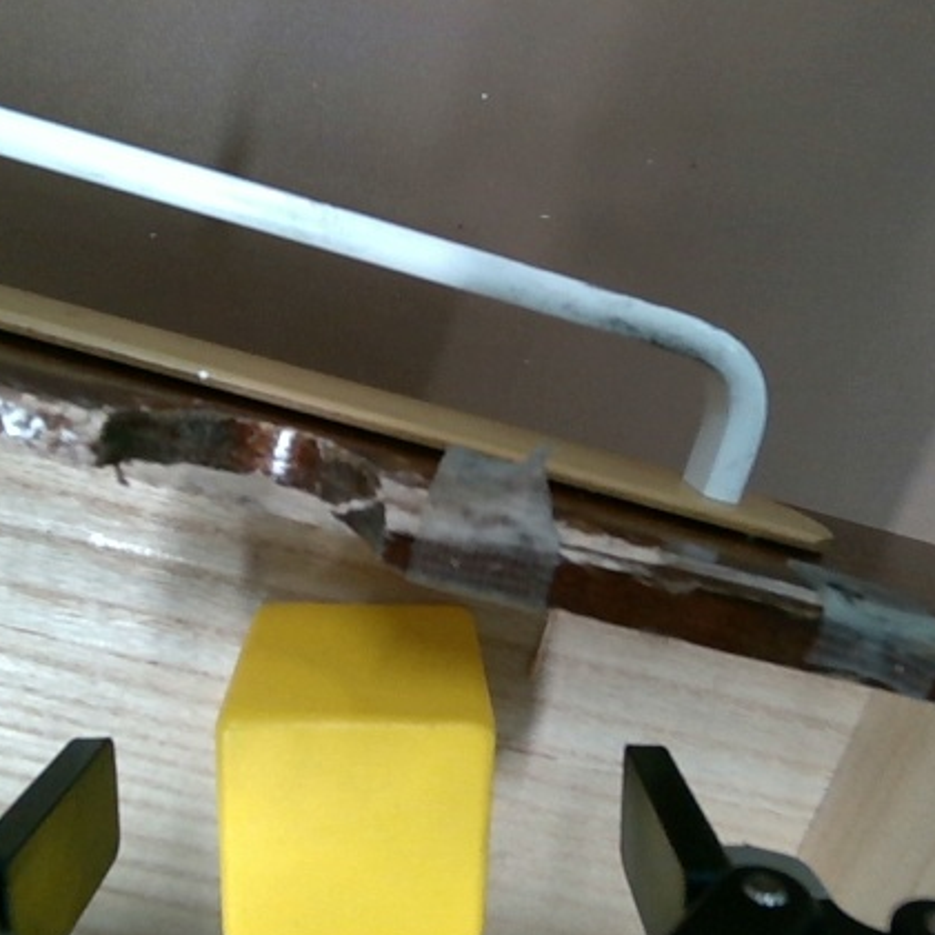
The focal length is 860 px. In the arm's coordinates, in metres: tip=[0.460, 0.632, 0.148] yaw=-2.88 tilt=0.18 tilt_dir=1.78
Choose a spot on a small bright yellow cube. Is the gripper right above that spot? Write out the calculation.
Small bright yellow cube: pixel (356, 769)
Going straight down, the gripper lands at: (377, 764)
Error right in the image ≈ -0.003 m
Error up in the image ≈ 0.010 m
Image right, in the arm's axes = (cos(yaw), sin(yaw)) = (cos(-2.88), sin(-2.88)) = (-0.966, -0.259)
Image up, in the arm's axes = (-sin(yaw), cos(yaw)) = (0.259, -0.966)
Move = error right * image right + error up * image up = -0.003 * (-0.966, -0.259) + 0.010 * (0.259, -0.966) = (0.005, -0.009) m
Goal = tip + move = (0.460, 0.632) + (0.005, -0.009) = (0.465, 0.623) m
Distance to move = sqrt(0.005^2 + (-0.009)^2) = 0.010 m
Lined up (within 0.02 m)? 0.010 < 0.02, so yes
